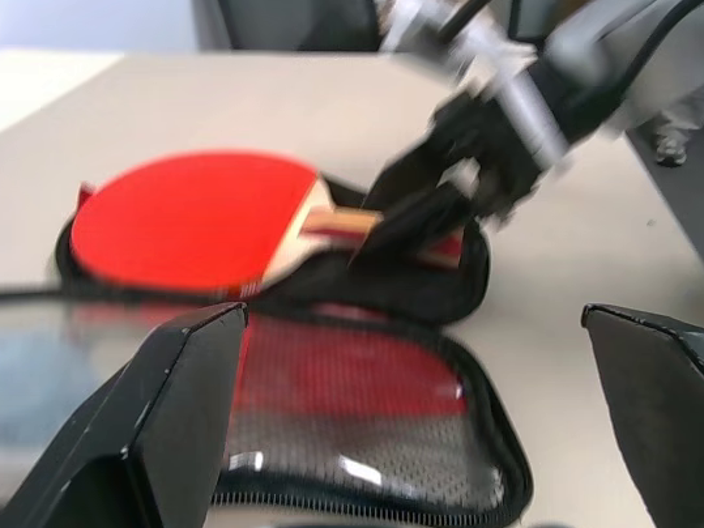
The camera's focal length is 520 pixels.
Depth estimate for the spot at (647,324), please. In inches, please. 3.2 in.
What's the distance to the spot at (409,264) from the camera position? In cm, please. 30.5 cm.
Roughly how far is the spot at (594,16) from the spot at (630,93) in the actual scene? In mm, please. 39 mm.
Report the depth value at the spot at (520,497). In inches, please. 7.7 in.
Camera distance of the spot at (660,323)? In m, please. 0.078 m.
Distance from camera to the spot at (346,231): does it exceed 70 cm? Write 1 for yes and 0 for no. 0
